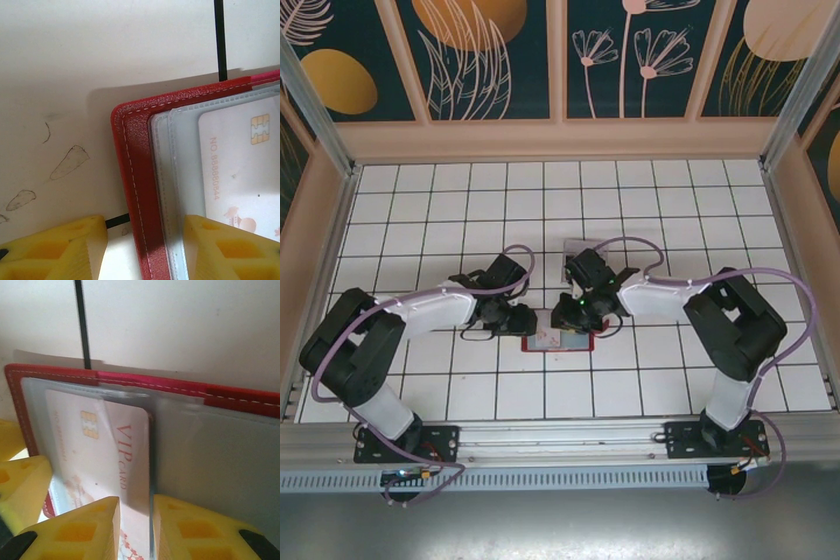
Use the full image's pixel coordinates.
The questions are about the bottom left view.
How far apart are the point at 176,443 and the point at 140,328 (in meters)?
0.041

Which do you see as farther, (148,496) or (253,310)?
(148,496)

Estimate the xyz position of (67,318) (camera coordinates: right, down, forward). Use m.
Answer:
(-0.029, -0.041, 0.092)

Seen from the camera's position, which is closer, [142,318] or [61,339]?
[142,318]

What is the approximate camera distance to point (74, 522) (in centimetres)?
6.9

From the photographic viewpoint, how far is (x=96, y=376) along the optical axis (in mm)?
89

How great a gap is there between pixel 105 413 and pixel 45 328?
0.161 ft

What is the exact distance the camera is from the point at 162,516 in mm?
72

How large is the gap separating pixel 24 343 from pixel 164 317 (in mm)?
77

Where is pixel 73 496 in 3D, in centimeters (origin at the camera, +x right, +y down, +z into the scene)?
(-3.6, 4.2, 12.3)

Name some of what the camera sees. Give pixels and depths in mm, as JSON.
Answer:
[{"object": "sleeved credit card", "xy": [114, 449], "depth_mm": 93}]

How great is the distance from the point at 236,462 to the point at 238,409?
0.057 feet

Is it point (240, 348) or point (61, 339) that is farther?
point (61, 339)

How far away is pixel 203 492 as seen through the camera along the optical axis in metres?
0.083

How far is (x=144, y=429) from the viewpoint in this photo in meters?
0.082

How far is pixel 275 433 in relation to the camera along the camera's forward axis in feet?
0.211

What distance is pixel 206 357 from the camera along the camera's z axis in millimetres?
70

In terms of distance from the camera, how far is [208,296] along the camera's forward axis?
0.063 metres
